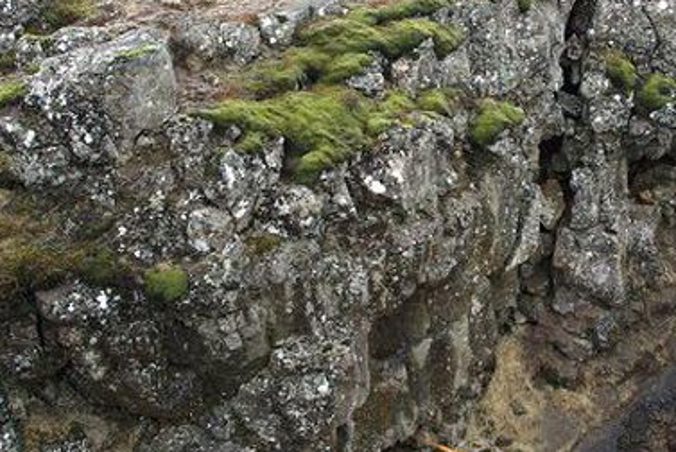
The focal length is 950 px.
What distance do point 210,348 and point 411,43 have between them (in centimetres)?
725

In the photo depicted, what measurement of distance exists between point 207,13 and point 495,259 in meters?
7.60

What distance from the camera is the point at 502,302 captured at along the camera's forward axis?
67.8ft

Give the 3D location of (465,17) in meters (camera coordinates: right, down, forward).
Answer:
(2.61, -4.30, 19.22)

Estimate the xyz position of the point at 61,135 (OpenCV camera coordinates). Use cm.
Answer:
(-421, -140, 1498)

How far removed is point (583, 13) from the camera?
71.5 ft

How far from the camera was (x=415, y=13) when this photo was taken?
19.0 m

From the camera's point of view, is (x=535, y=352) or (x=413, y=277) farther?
(x=535, y=352)

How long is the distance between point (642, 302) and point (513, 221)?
4.76 metres

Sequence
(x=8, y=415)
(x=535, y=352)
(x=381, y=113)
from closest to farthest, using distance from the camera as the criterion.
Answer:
(x=8, y=415), (x=381, y=113), (x=535, y=352)

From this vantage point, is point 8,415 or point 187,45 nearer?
point 8,415

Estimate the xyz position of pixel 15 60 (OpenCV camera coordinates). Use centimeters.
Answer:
(-576, -299, 1751)

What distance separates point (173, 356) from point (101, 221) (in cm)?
231

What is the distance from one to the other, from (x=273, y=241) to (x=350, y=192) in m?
1.87

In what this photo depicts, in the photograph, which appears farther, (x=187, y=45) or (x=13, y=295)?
(x=187, y=45)

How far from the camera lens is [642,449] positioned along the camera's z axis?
19.4 meters

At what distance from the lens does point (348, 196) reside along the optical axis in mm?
16121

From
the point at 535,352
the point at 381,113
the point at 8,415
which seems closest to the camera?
the point at 8,415

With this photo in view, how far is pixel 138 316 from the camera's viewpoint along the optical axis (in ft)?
47.9

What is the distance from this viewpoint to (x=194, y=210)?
14.8m

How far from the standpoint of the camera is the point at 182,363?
1494cm

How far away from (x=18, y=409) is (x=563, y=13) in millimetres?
14021

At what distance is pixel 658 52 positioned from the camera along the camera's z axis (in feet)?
71.1
